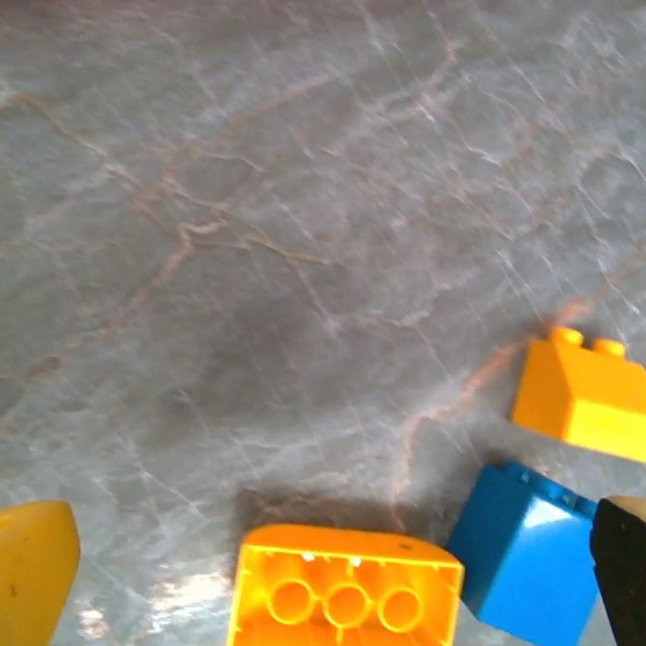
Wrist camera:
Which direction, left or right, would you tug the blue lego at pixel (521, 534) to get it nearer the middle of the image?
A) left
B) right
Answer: A
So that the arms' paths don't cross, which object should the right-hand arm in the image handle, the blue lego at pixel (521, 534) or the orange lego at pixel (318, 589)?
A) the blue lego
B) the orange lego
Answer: A
